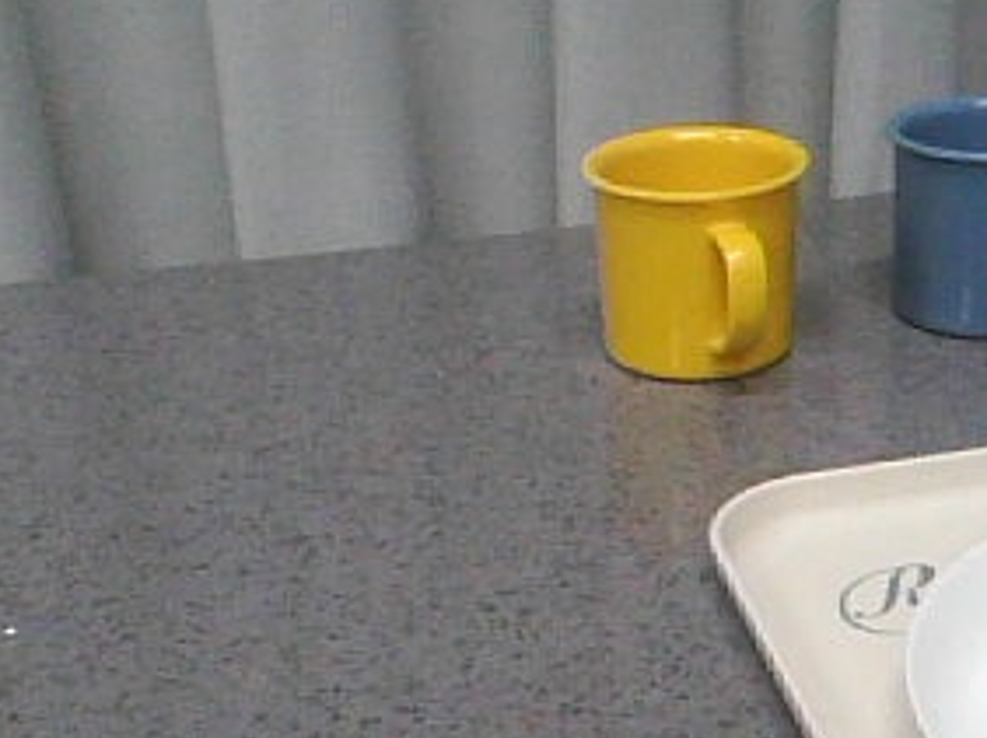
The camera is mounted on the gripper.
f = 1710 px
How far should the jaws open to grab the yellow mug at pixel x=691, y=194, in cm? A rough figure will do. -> 7 centimeters
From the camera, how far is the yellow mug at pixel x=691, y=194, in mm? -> 551 millimeters
